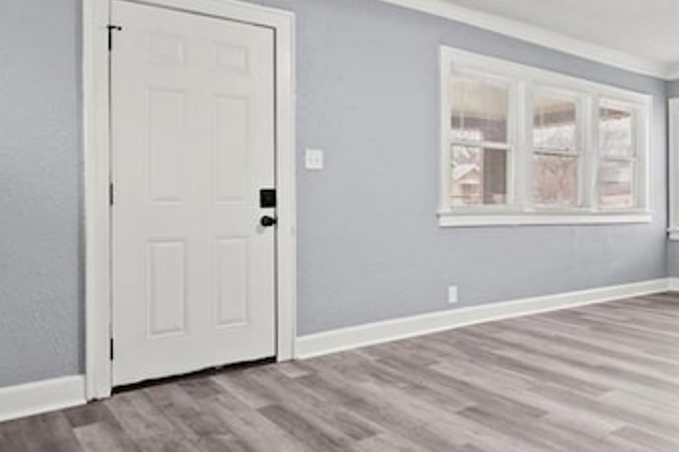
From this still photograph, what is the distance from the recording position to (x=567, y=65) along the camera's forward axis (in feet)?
17.9

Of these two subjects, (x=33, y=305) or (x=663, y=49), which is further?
(x=663, y=49)

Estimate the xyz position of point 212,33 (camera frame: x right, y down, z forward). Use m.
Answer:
(-0.72, -1.13, 3.55)

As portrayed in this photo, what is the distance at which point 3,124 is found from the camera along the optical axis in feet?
9.82

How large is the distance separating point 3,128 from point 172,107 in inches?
31.8

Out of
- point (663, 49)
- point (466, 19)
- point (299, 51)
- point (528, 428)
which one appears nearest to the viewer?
point (528, 428)

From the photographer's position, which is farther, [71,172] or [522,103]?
[522,103]

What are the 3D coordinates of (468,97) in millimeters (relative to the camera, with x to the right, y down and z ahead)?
(1096, -1077, 4862)

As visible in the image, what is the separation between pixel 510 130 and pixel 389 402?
9.88ft

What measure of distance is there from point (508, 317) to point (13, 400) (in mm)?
3533

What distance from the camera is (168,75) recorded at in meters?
3.42

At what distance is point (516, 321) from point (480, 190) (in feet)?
3.72

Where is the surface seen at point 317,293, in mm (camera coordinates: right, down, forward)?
(-126, 440, 3980)

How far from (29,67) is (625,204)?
559 centimetres

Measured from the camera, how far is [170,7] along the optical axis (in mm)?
3415

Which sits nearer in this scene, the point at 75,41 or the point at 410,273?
the point at 75,41

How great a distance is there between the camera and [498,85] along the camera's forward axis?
503 cm

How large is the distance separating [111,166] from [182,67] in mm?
683

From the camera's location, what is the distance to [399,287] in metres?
4.36

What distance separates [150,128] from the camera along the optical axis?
11.1 feet

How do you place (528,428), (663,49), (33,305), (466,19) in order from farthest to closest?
(663,49), (466,19), (33,305), (528,428)

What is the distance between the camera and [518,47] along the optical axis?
509 centimetres

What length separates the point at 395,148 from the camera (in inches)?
170
